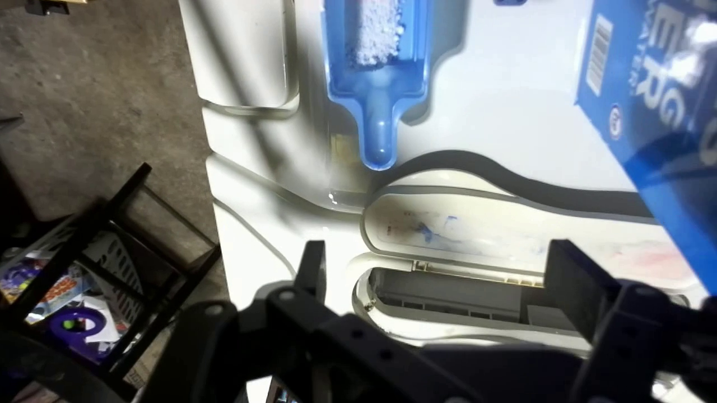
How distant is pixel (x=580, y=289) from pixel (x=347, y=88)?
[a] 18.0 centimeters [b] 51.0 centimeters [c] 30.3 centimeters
[a]
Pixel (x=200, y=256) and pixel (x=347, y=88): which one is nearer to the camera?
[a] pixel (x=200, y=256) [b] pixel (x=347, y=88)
[b]
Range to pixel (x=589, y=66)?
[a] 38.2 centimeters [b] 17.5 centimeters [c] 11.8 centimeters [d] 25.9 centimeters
[d]
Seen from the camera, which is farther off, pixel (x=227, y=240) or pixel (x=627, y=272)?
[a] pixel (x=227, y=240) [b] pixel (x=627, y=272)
[a]
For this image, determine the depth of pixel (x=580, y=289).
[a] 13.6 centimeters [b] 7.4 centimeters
[a]
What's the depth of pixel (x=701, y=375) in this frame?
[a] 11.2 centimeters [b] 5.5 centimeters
[a]
